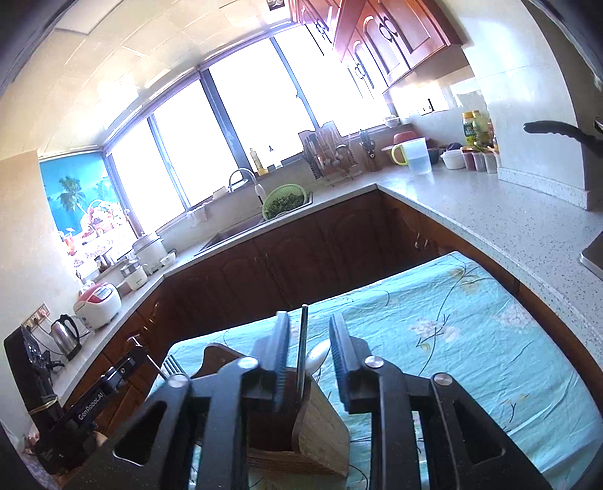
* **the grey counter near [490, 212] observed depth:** 40.3 centimetres
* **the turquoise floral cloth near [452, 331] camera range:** 28.0 centimetres
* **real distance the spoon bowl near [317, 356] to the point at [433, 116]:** 150.2 centimetres
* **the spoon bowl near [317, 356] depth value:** 15.9 centimetres
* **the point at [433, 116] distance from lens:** 105.5 centimetres
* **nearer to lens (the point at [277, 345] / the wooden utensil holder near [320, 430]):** The point at [277, 345]
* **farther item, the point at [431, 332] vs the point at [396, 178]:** The point at [396, 178]
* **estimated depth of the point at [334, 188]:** 134.2 centimetres
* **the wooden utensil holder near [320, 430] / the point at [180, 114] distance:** 228.8 centimetres
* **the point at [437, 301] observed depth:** 34.5 centimetres
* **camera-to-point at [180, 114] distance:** 154.3 centimetres
